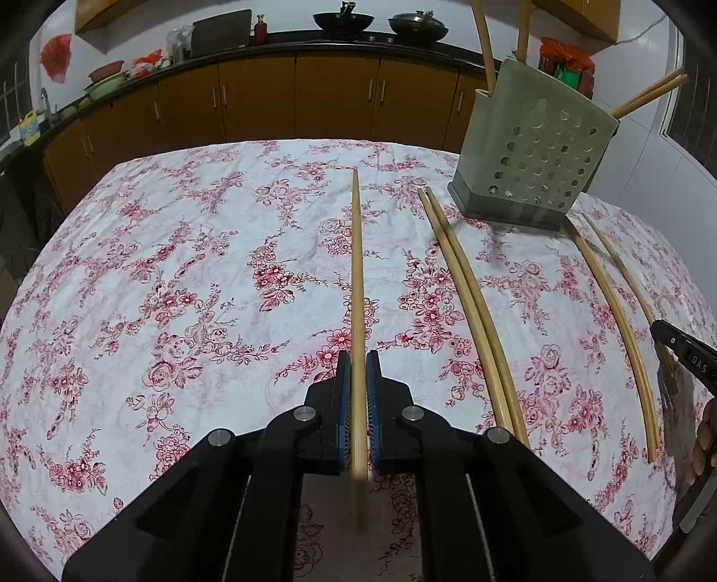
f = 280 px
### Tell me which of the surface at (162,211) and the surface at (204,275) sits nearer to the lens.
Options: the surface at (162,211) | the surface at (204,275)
the surface at (204,275)

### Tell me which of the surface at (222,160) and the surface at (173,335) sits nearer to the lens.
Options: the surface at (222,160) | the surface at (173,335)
the surface at (173,335)

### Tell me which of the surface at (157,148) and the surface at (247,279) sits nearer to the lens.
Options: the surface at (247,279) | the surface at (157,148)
the surface at (247,279)

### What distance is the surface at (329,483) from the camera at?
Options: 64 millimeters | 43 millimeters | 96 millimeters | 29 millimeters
96 millimeters

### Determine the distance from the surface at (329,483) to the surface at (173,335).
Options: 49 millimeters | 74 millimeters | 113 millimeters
113 millimeters

